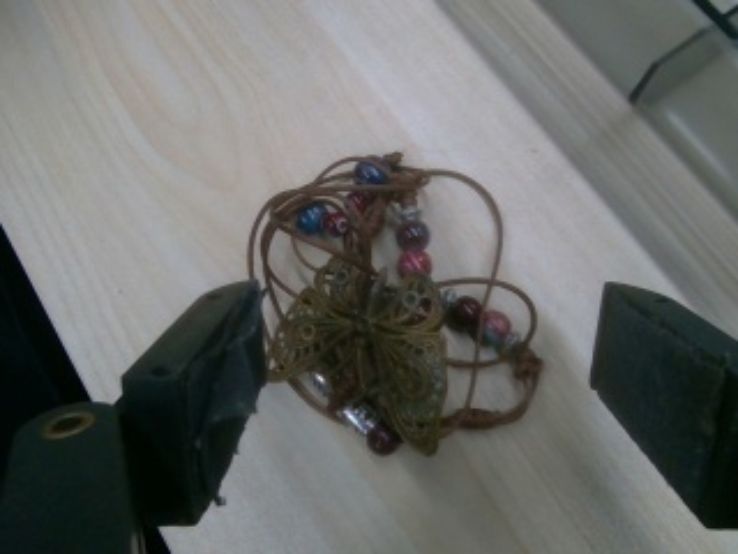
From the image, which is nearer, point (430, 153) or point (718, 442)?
point (718, 442)

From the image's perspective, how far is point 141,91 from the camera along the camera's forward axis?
15.1cm

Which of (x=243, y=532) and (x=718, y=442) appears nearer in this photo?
(x=718, y=442)

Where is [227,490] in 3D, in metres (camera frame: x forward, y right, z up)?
(0.126, -0.035, -0.053)

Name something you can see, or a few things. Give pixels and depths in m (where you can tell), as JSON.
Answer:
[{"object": "brass butterfly pendant", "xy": [374, 347], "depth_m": 0.111}, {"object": "tangled beaded cord necklace", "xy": [395, 312]}]

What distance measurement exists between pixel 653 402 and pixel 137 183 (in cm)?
13.9

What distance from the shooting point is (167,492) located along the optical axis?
6.7 centimetres

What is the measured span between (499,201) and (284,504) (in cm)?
9.3

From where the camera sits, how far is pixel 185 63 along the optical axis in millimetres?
151

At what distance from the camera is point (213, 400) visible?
0.073 meters

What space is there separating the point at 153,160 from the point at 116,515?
0.389 feet

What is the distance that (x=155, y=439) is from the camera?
6.5cm

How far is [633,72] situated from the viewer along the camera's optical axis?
13.1 centimetres

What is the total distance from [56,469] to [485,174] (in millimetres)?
111

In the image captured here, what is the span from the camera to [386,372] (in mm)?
109

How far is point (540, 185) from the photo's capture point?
129 millimetres

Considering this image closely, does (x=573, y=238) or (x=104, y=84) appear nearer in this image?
(x=573, y=238)

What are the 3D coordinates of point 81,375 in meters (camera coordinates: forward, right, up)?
(0.137, -0.077, -0.027)
